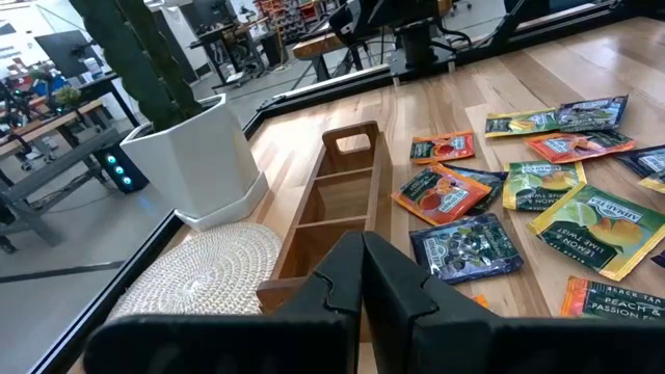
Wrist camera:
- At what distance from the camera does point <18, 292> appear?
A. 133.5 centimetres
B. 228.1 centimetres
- B.
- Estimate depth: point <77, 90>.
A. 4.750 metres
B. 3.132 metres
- B.
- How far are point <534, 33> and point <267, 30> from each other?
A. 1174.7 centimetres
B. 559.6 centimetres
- B.
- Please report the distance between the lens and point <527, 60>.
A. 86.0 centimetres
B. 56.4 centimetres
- B.
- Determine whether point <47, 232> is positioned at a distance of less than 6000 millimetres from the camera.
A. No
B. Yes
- B.
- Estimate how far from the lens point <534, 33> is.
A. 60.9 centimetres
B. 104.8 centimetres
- A.
